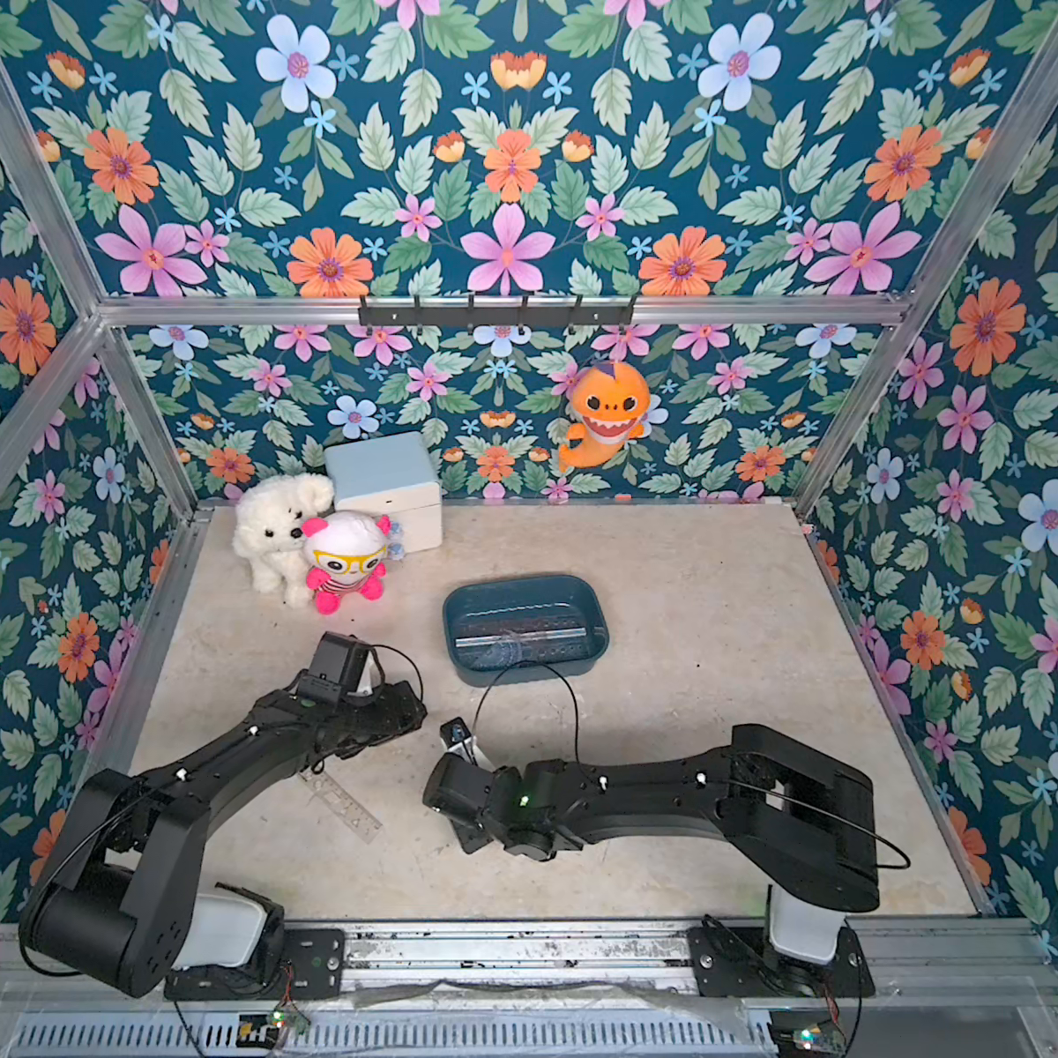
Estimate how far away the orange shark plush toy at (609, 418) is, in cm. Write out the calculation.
Real span ≈ 11.2 cm
Endpoints: (574, 410), (644, 425)
Apparent span = sqrt((644 - 574)^2 + (425 - 410)^2) = 72 px
Focal length ≈ 650 px
Depth = focal length * real span / apparent span = 650 * 11.2 / 72 = 101.1 cm
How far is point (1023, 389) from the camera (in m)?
0.784
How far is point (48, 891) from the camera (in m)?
0.439
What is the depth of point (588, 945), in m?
0.767
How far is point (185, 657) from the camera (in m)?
1.024
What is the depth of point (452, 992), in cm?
73.7
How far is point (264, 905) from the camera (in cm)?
66.0
